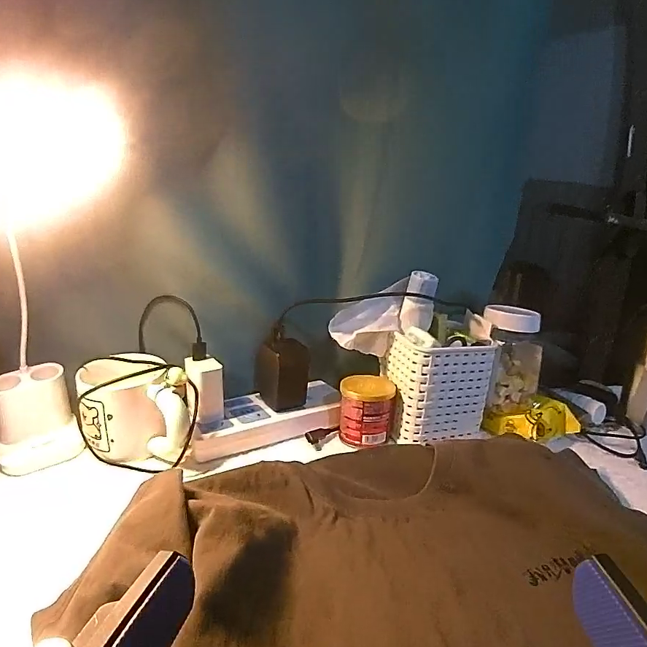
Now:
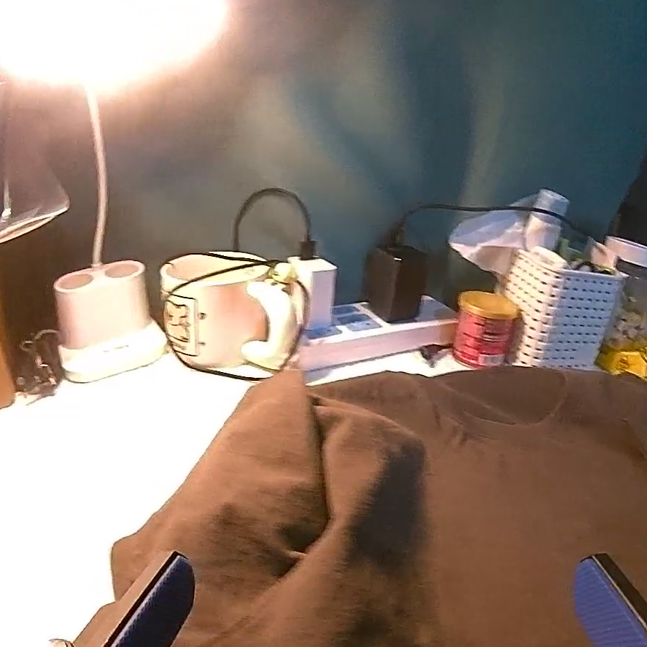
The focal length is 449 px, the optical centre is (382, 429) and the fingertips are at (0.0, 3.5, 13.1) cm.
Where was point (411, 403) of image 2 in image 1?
[285, 488]
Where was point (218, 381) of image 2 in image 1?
[127, 474]
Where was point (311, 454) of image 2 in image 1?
[183, 541]
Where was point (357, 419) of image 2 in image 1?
[223, 509]
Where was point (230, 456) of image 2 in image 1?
[120, 545]
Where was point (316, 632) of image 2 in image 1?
out of view
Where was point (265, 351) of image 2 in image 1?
[165, 447]
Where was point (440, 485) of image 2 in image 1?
[309, 560]
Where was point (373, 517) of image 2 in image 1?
[227, 592]
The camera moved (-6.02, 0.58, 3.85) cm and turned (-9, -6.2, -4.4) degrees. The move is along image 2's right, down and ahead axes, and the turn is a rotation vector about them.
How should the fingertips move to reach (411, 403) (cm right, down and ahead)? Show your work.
In image 1: (285, 488)
Lens distortion: small
With the camera's turn undone = (285, 488) rotated by (9, 6.2, 4.4) degrees = (334, 411)
Shift in x = 334 - 411 = -77 px
Pixels from centre = 334 - 382 = -48 px
Depth = (focal length * move right - pixels from centre * move ahead) / shift = (449 * (-6.02) - (-48) * 3.85) / (-77) = (-2702.98 - (-184.8)) / (-77) = -2518.18 / (-77) = 32.7 cm
Right of the camera = (x - centre x) * depth / focal length = (411 - 382) * 32.7 / 449 = 2.1 cm
Down from the camera = (y - centre y) * depth / focal length = (403 - 429) * 32.7 / 449 = -1.9 cm
Offset = (right, down, depth) - fingertips = (2.1, -1.9, 32.7) - (0.0, 3.5, 13.1) = (2.1, -5.4, 19.6) cm
Would the fingertips close on that exact spot? no
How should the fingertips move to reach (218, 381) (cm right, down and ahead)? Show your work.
In image 1: (127, 474)
Lens distortion: too large to triangulate
Depth by eye ~ 35.1 cm
Right of the camera ~ -13.5 cm
Down from the camera ~ -4.0 cm
Offset = (right, down, depth) - fingertips = (-13.5, -4.0, 35.1) - (0.0, 3.5, 13.1) = (-13.5, -7.5, 22.0) cm
Would the fingertips close on that exact spot? no
